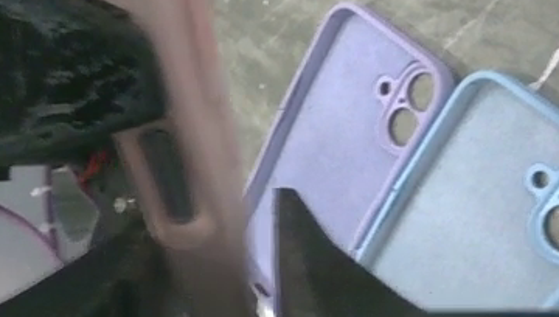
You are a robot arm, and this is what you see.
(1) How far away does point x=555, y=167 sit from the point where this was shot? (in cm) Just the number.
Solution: 23.9
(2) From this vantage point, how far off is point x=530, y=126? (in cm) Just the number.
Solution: 24.5
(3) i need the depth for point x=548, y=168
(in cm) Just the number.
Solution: 24.0
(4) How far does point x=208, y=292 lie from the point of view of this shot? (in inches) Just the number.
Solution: 4.4
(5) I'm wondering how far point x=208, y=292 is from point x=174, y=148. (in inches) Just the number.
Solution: 1.2
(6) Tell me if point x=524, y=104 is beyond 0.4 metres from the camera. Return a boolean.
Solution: false
